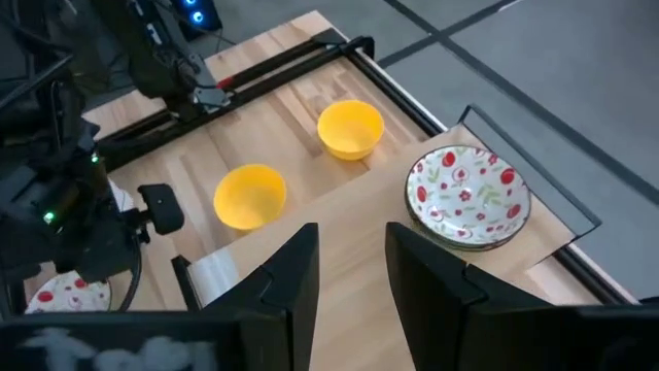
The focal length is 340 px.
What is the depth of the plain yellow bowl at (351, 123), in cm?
63.1
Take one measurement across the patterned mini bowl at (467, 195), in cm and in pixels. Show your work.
Actual span ~ 11.4 cm
Opposite edges: (417, 161), (516, 232)
Apparent span = sqrt((516 - 417)**2 + (232 - 161)**2) = 122 px
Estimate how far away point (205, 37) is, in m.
2.164
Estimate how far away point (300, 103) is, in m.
0.703
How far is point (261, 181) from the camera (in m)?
0.579
